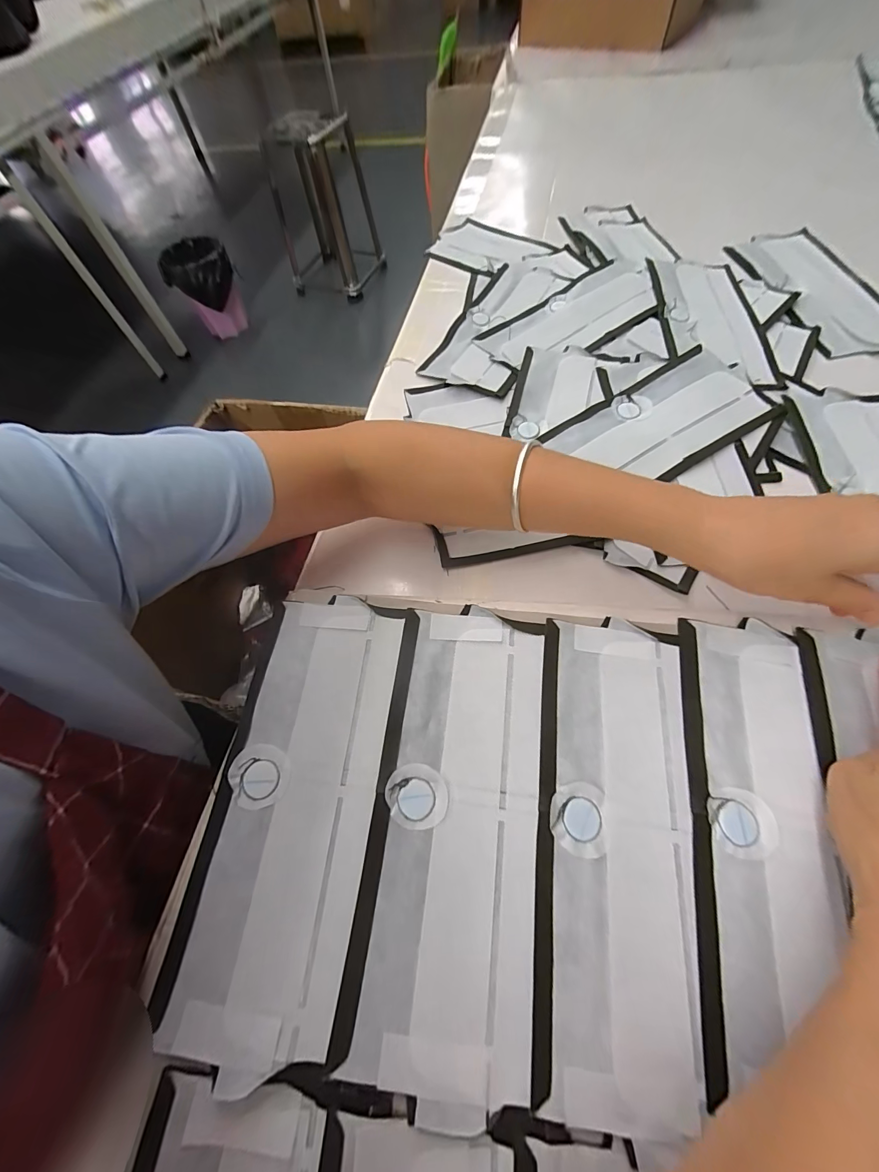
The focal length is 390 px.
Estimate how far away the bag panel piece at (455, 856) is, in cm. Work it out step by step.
Edges: (515, 630), (428, 1129)
True size ≈ 29.3 cm
Size in the image = sqrt((515 - 428)^2 + (1129 - 630)^2) = 507 px
Distance from the camera = focal length * true size / size in the image = 390 * 29.3 / 507 = 22.5 cm
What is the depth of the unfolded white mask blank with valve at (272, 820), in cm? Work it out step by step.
Edges: (332, 603), (231, 1097)
True size ≈ 30.3 cm
Size in the image = sqrt((332 - 231)^2 + (1097 - 603)^2) = 504 px
Distance from the camera = focal length * true size / size in the image = 390 * 30.3 / 504 = 23.4 cm
